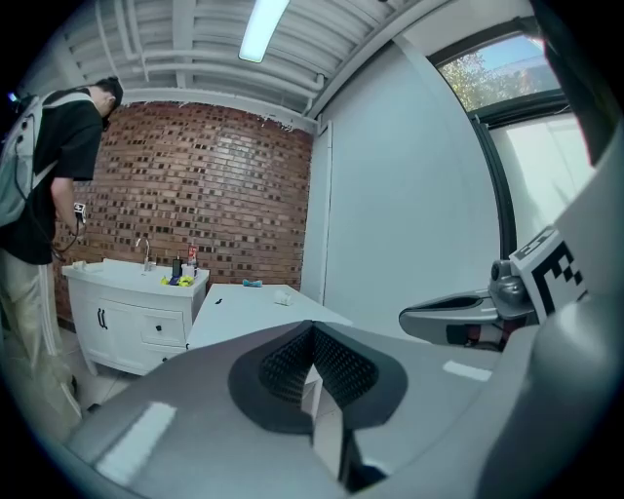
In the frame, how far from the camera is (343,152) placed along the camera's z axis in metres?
1.02

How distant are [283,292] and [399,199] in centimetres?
76.1

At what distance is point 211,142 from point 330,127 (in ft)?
3.70

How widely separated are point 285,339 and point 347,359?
0.04 m

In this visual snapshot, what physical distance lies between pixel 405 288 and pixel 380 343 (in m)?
0.63

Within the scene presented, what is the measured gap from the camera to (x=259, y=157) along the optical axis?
4.068 feet

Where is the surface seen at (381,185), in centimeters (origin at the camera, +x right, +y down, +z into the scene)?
(37.9, -34.5, 71.9)

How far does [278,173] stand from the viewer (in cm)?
133.2

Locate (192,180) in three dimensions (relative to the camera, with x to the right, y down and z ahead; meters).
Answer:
(-0.994, -0.571, 0.963)

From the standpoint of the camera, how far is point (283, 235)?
1354mm

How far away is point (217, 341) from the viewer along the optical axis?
0.33 metres

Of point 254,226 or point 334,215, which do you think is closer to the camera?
point 334,215

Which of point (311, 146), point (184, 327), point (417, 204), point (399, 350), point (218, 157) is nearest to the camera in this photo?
point (399, 350)

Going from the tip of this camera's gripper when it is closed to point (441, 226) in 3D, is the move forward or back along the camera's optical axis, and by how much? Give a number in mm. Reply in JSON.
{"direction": "forward", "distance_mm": 345}

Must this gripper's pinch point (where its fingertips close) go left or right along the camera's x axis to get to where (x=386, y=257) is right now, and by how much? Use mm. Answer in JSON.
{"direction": "right", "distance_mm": 356}

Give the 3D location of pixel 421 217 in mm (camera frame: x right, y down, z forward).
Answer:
(461, -131, 527)

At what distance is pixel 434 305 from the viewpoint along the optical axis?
12.7 centimetres

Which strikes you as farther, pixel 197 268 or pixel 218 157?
pixel 218 157

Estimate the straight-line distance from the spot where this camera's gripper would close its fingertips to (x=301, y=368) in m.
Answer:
0.04

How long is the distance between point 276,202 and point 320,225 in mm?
483

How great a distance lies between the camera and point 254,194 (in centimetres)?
122.8

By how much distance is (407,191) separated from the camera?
0.59m

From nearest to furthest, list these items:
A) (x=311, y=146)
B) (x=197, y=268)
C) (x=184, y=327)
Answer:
(x=184, y=327) < (x=197, y=268) < (x=311, y=146)

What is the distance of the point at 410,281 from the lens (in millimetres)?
548

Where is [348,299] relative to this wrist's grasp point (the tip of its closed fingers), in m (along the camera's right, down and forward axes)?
(0.217, 0.258, 0.750)

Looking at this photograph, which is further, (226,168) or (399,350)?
(226,168)

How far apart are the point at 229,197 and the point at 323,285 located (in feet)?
3.48
